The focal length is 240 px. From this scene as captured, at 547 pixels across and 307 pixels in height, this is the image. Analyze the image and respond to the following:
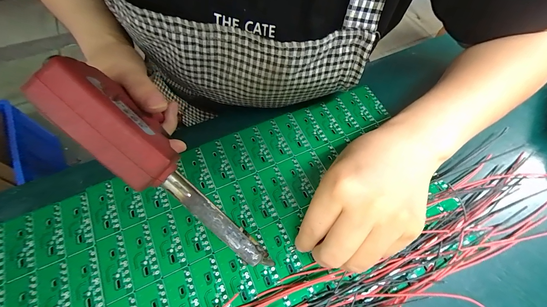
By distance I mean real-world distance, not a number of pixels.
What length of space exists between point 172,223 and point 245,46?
0.516ft

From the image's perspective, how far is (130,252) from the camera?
18.5 centimetres

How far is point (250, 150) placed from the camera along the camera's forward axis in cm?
23.2

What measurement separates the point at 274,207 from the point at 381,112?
0.528ft

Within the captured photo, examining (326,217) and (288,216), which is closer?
(326,217)

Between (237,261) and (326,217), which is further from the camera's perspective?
(237,261)

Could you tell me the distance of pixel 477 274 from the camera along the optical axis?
0.651 feet

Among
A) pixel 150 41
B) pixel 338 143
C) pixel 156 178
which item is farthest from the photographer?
pixel 338 143

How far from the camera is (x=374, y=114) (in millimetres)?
261

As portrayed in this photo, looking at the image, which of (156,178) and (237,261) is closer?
(156,178)

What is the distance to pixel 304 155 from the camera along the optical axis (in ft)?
0.768

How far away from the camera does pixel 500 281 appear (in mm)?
198

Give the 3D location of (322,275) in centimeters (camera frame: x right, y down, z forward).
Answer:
(3.8, 9.5, 18.4)

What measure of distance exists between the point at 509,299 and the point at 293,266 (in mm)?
179

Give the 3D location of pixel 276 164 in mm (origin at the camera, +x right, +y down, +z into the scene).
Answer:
(3, 11, 228)

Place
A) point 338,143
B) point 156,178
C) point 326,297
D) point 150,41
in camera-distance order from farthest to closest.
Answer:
point 338,143 → point 150,41 → point 326,297 → point 156,178

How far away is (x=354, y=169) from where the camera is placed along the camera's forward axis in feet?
0.465

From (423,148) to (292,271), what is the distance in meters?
0.137

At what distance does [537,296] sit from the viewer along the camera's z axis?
195 mm

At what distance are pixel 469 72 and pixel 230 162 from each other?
8.90 inches

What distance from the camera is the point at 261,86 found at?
20.9cm

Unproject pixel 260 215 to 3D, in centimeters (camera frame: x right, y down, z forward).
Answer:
(-1.1, 5.4, 20.6)

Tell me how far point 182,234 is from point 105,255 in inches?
2.31
